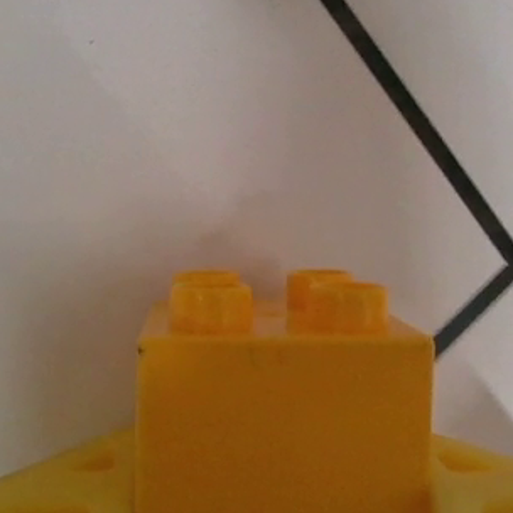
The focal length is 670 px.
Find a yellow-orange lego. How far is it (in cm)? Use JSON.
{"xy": [284, 417], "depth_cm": 6.9}
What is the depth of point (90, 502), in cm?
7.1
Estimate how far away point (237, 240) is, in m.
0.11
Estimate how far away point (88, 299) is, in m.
0.10
